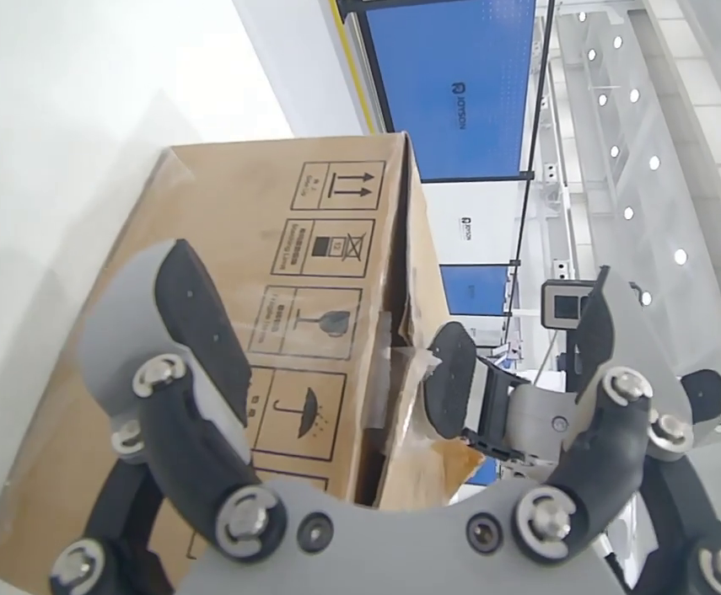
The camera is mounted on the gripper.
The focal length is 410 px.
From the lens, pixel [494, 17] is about 193 cm away.
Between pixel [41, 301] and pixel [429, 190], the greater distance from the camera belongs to pixel [429, 190].
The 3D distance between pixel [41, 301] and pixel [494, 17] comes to 245 cm.
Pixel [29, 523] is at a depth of 18 cm.
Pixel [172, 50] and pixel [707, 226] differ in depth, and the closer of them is pixel [172, 50].
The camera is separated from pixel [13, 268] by 19 cm.
